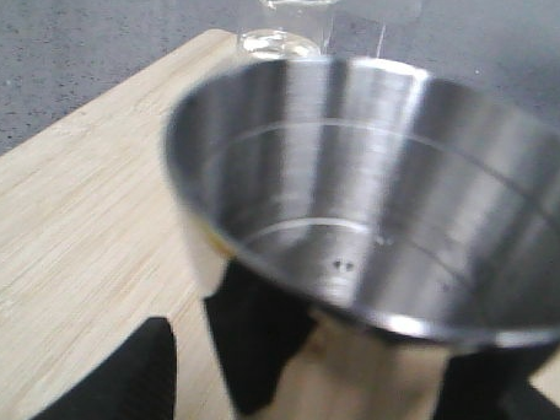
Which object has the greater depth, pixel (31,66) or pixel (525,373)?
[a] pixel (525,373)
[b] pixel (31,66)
[b]
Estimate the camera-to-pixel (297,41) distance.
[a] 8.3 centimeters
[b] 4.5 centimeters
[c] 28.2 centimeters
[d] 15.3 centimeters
[c]
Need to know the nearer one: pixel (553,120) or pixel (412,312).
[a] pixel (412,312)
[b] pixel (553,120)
[a]
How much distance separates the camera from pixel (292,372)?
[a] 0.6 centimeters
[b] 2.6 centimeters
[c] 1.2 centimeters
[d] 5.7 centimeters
[d]
